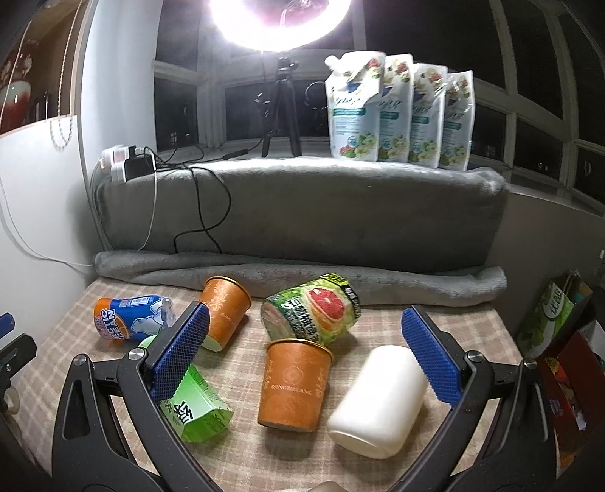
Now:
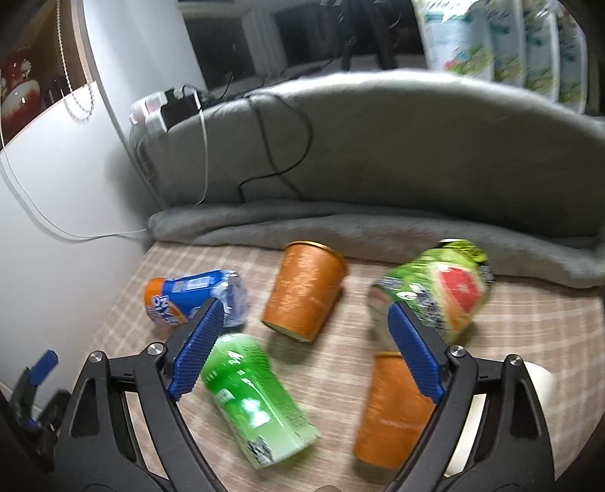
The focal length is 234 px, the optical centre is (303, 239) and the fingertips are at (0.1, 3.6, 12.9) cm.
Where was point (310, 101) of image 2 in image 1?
[232, 178]
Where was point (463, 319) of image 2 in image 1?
[331, 324]
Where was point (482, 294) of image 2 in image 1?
[347, 307]
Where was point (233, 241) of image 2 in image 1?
[166, 282]
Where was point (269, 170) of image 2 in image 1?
[199, 226]
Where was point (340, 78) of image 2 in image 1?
[256, 162]
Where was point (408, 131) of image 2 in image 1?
[297, 201]
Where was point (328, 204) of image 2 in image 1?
[239, 257]
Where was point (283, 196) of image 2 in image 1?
[207, 249]
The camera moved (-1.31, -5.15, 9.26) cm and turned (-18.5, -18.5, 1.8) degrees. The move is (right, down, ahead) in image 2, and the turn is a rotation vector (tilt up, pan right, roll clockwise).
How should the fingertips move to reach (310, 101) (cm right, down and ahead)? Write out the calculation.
Match in image 1: (232, 178)
Lens distortion: too large to triangulate
Estimated depth ≈ 21.1 cm
Right of the camera ≈ 0.7 cm
Down from the camera ≈ -14.2 cm
From the fingertips = (right, down, depth) - fingertips = (0.7, -14.2, 21.1) - (0.1, 3.6, 12.9) = (0.6, -17.8, 8.2) cm
Between the fingers? no
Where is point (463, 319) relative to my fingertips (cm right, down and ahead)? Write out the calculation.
Match in image 1: (331, 324)
Lens distortion: too large to triangulate
Estimated depth ≈ 13.9 cm
Right of the camera ≈ 12.1 cm
Down from the camera ≈ 6.0 cm
From the fingertips = (right, down, depth) - fingertips = (12.1, 6.0, 13.9) - (0.1, 3.6, 12.9) = (12.0, 2.4, 1.0) cm
Between the fingers? no
